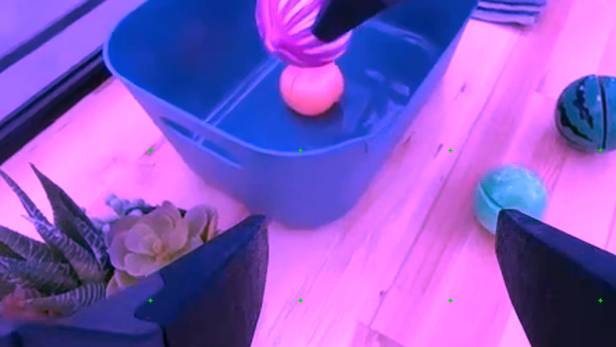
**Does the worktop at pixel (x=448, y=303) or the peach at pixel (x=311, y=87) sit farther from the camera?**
The peach, I'd say.

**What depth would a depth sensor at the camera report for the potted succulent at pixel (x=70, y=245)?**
Roughly 226 millimetres.

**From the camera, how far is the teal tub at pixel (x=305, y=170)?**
The depth is 247 millimetres.

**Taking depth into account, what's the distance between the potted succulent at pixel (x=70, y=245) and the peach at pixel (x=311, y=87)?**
It's about 214 millimetres.

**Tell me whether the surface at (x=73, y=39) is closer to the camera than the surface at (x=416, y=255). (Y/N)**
N

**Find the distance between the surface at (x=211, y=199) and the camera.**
The surface at (x=211, y=199) sits about 360 millimetres away.

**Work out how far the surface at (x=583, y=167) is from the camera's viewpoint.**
Close to 354 millimetres.

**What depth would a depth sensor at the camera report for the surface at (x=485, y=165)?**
It's 363 millimetres away.

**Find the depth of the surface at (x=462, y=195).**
The depth is 348 millimetres.

